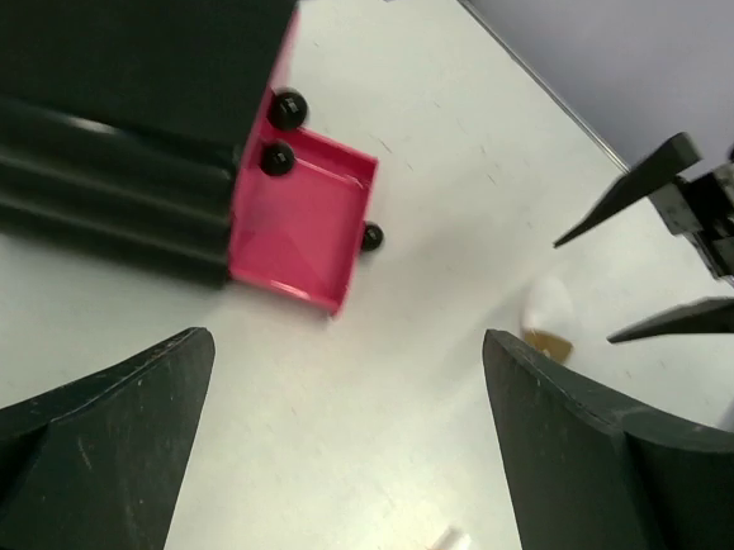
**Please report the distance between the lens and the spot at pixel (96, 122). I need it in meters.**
Around 0.283 meters.

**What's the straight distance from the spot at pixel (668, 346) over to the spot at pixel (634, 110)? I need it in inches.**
12.8 inches or so.

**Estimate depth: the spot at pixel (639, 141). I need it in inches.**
27.1 inches.

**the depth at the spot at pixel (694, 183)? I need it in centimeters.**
32.5 centimeters, roughly.

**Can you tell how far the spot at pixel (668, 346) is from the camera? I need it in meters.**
0.561 meters from the camera.

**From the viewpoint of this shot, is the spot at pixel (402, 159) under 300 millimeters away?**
no

